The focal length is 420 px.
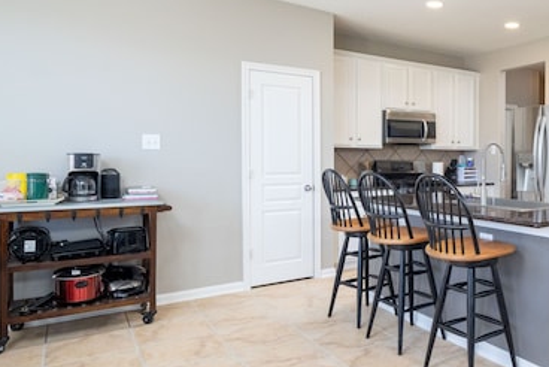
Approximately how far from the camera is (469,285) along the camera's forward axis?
214 cm

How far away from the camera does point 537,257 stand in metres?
2.12

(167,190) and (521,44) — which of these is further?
(521,44)

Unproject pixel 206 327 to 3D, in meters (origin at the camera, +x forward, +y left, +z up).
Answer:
(3.18, 0.47, -1.03)

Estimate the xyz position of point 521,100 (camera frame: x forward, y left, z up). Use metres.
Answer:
(6.37, -4.04, 1.35)

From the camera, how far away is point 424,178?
7.20 ft

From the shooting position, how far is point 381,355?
2571 mm

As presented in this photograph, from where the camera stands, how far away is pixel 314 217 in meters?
4.28

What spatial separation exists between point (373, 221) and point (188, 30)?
228 centimetres

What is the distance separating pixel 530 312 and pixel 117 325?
2776 mm

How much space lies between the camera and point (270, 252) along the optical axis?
4.12 m

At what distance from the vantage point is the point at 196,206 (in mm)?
3789

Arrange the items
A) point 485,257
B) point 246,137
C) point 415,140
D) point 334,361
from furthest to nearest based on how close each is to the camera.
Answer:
point 415,140 > point 246,137 > point 334,361 > point 485,257

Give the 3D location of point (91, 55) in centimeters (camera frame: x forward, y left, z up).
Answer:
(339, 138, 99)

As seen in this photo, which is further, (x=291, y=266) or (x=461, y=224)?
(x=291, y=266)

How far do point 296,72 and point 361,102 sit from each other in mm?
1046

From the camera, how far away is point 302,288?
4.00 meters

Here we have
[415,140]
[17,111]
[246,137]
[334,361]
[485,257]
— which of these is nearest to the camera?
[485,257]

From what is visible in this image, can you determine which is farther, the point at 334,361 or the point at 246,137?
the point at 246,137

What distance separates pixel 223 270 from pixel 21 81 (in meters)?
2.14

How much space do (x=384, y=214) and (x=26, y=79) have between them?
8.88 feet

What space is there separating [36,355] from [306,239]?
2324 mm

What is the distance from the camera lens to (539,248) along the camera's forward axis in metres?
2.10
